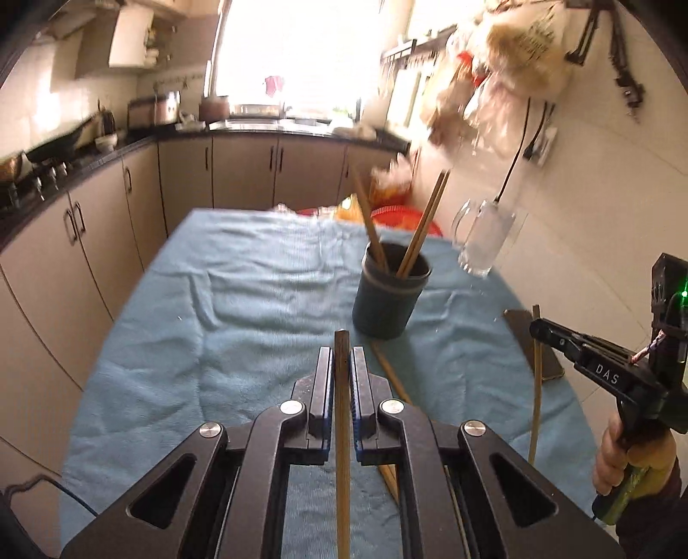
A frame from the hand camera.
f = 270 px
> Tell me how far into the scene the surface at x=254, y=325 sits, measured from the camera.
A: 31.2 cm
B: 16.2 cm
A
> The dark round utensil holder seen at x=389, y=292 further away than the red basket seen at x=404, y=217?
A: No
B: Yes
A
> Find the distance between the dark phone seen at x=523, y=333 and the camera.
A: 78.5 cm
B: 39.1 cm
B
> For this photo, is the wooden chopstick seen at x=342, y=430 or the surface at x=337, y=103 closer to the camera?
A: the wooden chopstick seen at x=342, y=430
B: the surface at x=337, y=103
A
